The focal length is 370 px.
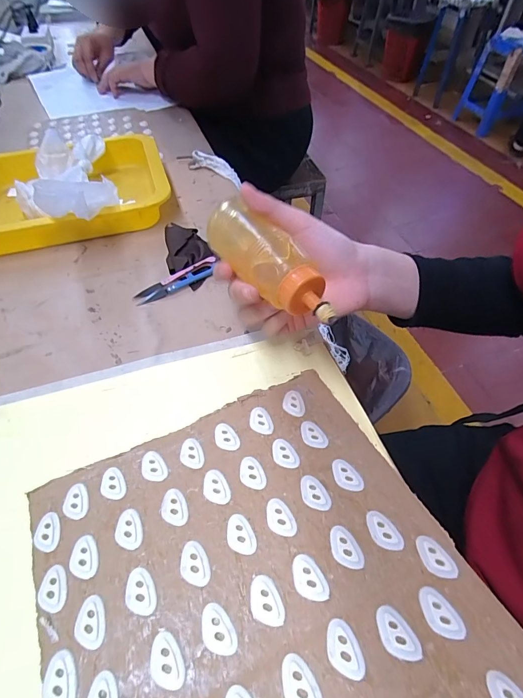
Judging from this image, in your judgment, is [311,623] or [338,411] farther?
[338,411]

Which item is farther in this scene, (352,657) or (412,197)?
(412,197)

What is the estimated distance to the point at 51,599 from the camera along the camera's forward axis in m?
0.21

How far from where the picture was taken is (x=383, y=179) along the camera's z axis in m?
1.96

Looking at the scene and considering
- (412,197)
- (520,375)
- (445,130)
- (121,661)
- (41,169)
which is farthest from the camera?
(445,130)

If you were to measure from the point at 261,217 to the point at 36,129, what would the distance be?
0.68 metres

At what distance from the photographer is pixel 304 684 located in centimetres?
18.2

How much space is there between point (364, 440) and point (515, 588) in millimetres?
197

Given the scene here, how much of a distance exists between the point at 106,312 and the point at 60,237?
13.0 cm

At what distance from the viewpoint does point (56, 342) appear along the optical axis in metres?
0.35

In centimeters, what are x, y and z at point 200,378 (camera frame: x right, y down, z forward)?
(-5.5, 2.8, 32.5)

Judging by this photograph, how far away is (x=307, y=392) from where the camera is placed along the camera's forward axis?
1.039ft

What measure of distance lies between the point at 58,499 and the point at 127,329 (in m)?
0.16

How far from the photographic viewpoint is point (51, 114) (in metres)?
0.75

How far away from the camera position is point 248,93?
2.526ft

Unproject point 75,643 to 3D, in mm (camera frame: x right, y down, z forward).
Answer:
(-103, 163, 194)

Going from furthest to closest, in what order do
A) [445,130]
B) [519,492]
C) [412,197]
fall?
1. [445,130]
2. [412,197]
3. [519,492]

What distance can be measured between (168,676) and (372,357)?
731 mm

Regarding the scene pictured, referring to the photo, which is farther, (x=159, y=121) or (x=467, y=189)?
(x=467, y=189)

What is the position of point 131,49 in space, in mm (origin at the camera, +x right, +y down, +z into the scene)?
(-340, -765, 983)

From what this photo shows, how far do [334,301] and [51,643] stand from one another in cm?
29.6

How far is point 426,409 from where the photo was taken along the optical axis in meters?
1.16

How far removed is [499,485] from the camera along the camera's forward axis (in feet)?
1.22
